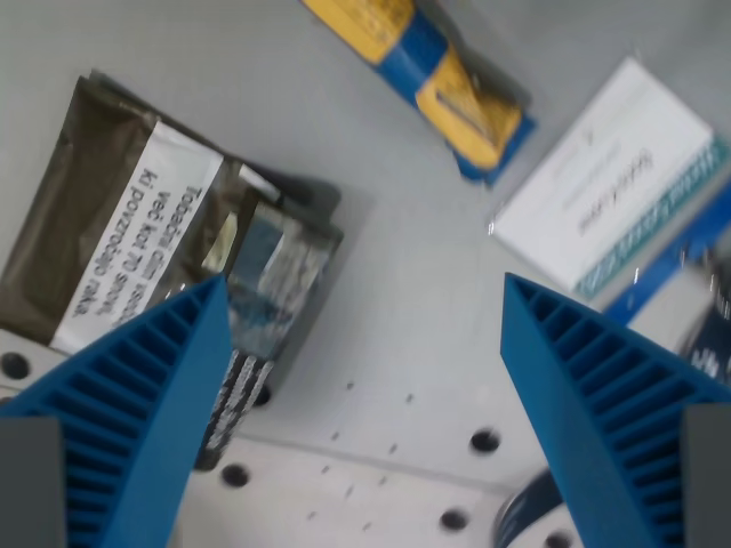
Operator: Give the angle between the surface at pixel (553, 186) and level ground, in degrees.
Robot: 1
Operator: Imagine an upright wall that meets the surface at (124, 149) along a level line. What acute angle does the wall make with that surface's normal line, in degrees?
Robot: 5
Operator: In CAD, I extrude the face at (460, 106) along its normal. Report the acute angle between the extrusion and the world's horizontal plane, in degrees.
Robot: 85
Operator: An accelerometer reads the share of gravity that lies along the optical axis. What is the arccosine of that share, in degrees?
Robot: 22
